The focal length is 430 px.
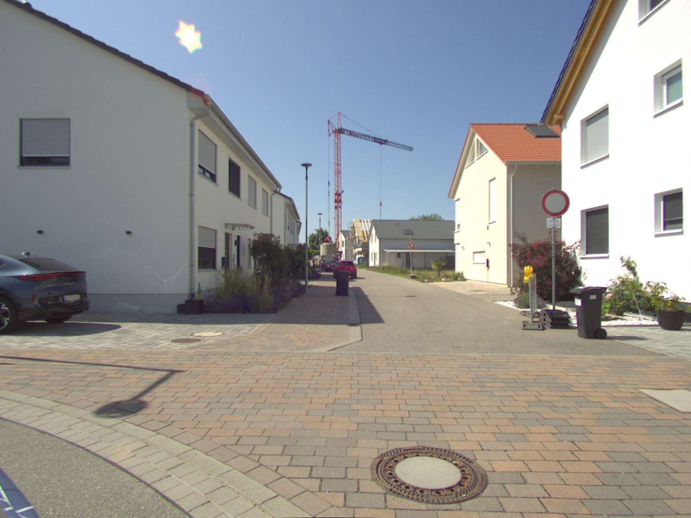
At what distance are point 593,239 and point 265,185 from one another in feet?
52.7

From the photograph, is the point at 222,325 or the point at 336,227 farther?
the point at 336,227

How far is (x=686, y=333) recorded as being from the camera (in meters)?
8.32

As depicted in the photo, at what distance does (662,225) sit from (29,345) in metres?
13.7

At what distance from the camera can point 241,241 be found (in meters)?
18.3

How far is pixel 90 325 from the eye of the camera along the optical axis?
955 centimetres

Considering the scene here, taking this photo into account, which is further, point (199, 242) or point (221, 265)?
point (221, 265)

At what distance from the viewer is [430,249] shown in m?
66.8

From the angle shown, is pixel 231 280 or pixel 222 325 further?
pixel 231 280

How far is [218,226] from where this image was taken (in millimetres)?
14929

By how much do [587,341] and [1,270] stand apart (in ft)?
36.3

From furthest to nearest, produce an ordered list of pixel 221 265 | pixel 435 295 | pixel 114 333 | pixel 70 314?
pixel 435 295 → pixel 221 265 → pixel 70 314 → pixel 114 333

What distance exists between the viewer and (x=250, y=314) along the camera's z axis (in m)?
11.9

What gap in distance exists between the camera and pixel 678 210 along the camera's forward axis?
10213 millimetres

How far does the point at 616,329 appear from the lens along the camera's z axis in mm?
9065

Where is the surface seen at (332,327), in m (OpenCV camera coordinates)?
(-0.30, 1.55, 9.97)

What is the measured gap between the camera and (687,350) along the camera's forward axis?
6.81 m

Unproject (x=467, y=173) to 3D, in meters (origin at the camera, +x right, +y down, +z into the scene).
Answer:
(7.53, -5.17, 26.98)

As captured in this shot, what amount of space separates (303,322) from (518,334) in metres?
4.86

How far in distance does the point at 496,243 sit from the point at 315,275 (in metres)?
14.9

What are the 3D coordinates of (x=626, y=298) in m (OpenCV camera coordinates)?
(7.27, 0.98, 11.40)

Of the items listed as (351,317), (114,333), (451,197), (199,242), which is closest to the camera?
(114,333)

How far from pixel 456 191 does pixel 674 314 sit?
21395 millimetres
